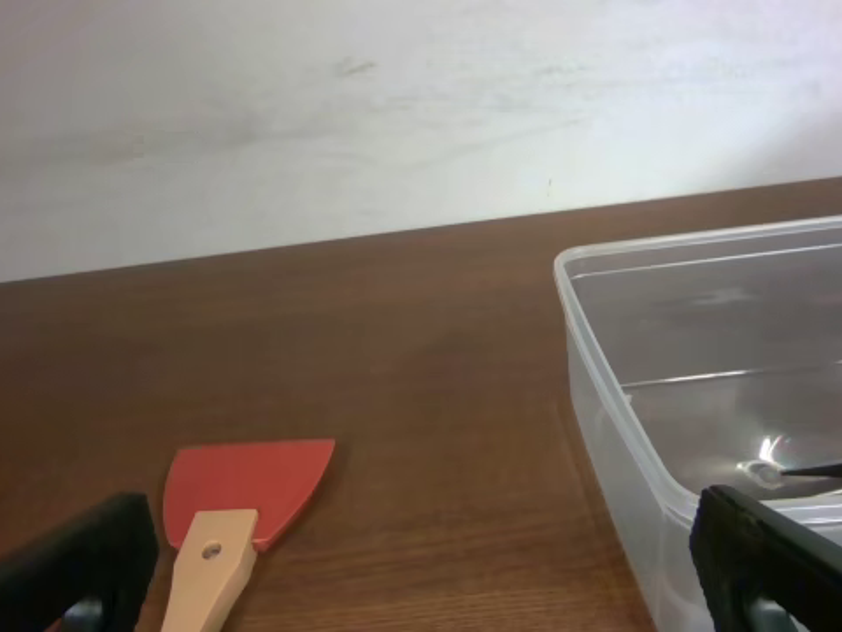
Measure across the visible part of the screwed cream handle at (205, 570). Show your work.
Physical span: about 3.5 cm
Edge pixels: (176, 564), (248, 579)
Span in pixels = sqrt((248 - 176)^2 + (579 - 564)^2) = 74 px
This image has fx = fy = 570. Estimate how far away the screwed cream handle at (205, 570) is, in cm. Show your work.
Depth = focal length * physical span / span in pixels = 570 * 3.5 / 74 = 27.0 cm
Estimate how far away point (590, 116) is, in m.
0.569
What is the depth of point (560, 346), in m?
0.410
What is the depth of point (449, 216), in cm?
61.4
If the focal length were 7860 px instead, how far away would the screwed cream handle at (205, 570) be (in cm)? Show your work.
Depth = focal length * physical span / span in pixels = 7860 * 3.5 / 74 = 371.8 cm
